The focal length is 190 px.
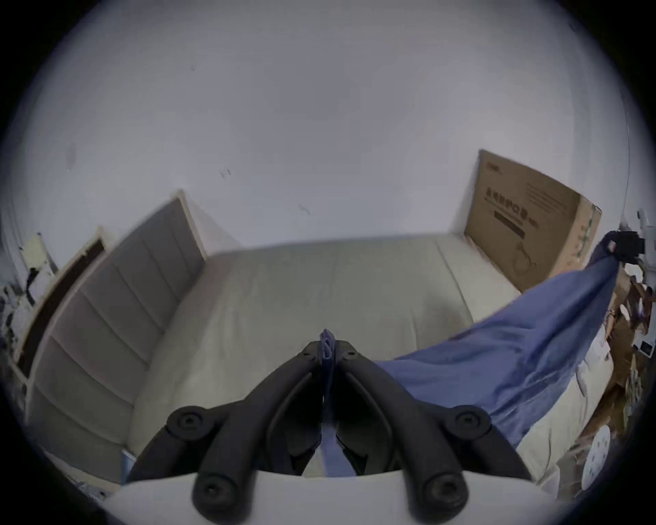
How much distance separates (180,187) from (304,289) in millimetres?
781

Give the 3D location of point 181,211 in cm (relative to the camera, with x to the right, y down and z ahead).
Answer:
(-68.3, -24.4, 71.6)

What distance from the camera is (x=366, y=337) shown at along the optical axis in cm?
51.7

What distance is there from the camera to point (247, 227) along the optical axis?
2.899 feet

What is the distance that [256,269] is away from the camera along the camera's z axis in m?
0.804

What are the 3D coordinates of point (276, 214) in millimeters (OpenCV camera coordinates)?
(-241, -225, 861)

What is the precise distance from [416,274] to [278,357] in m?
0.573

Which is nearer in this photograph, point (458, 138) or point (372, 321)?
point (372, 321)

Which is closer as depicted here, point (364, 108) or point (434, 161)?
point (364, 108)

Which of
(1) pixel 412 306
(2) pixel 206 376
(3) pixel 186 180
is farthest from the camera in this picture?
(3) pixel 186 180

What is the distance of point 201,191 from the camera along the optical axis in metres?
0.749

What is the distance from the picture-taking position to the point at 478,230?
2.782 ft

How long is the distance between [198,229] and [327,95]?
868 millimetres

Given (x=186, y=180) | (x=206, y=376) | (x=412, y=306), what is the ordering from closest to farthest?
(x=206, y=376), (x=412, y=306), (x=186, y=180)

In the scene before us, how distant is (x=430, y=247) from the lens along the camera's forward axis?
2.834 ft

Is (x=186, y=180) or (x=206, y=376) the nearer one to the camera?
(x=206, y=376)

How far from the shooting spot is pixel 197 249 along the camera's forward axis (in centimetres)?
84.3

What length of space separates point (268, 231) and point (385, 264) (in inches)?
22.17

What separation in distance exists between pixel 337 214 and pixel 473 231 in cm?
77.5

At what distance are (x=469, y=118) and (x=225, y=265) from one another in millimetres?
1386

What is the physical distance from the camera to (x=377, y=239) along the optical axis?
3.083 ft

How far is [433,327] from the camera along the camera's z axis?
1.687 ft

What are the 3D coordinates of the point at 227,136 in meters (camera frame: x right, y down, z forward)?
(-0.422, -0.528, 0.627)
